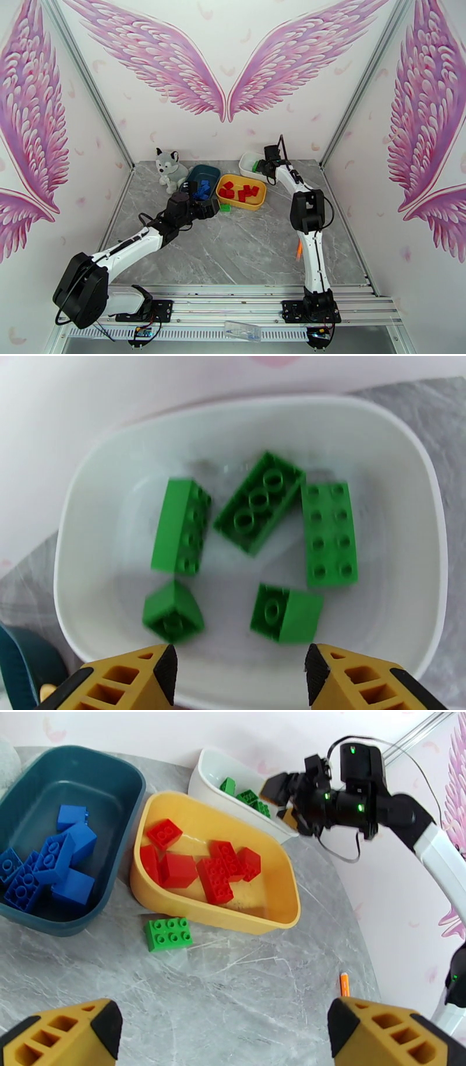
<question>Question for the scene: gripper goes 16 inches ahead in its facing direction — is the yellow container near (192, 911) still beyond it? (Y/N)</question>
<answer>N</answer>
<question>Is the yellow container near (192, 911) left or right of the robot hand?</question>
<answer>left</answer>
